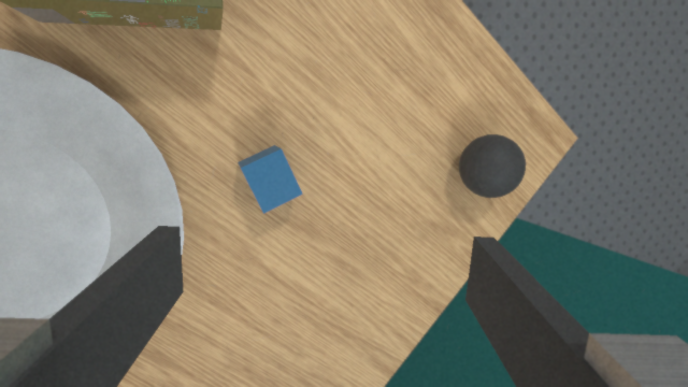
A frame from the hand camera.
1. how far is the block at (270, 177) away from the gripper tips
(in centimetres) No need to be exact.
17 centimetres.
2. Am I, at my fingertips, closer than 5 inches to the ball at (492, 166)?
Nope.
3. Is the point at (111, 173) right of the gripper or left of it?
Left.
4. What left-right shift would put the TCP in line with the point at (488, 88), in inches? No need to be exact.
6 inches to the right.
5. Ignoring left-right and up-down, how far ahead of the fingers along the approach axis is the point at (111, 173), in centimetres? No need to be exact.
17 centimetres.
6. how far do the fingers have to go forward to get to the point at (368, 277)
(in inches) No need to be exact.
9 inches.
